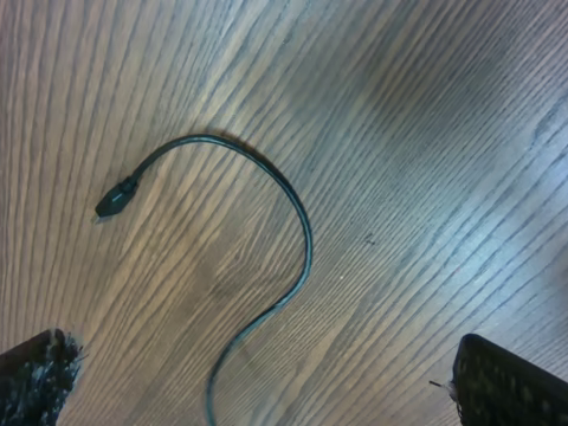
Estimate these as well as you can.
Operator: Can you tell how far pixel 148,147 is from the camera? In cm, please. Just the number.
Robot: 24.5
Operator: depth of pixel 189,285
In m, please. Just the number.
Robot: 0.292
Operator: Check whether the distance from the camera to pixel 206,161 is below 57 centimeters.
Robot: Yes.
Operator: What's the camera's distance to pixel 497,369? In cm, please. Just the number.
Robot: 8.0
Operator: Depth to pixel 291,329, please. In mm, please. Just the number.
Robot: 297
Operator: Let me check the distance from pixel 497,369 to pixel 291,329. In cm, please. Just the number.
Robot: 22.8
